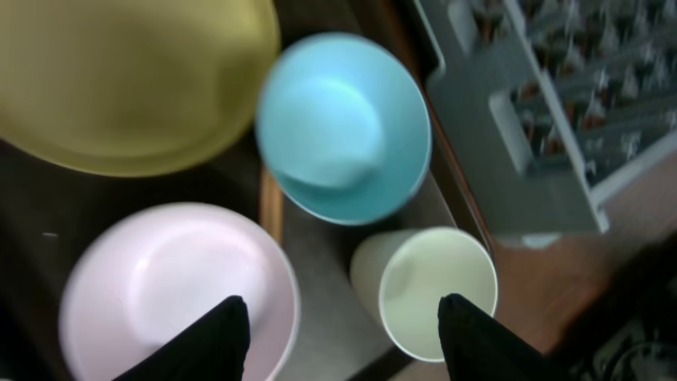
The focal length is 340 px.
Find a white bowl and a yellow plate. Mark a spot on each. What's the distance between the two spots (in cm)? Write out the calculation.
White bowl: pixel (184, 255), depth ≈ 22.8 cm
Yellow plate: pixel (132, 74), depth ≈ 22.8 cm
Gap across the image ≈ 12.6 cm
Depth gap = 22.8 - 22.8 = 0.0 cm
Total distance = √(gap across the image² + depth gap²) = √(12.6² + 0.0²) = 12.6 cm
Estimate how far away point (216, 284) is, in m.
0.234
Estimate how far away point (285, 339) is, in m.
0.209
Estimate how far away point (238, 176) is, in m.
0.246
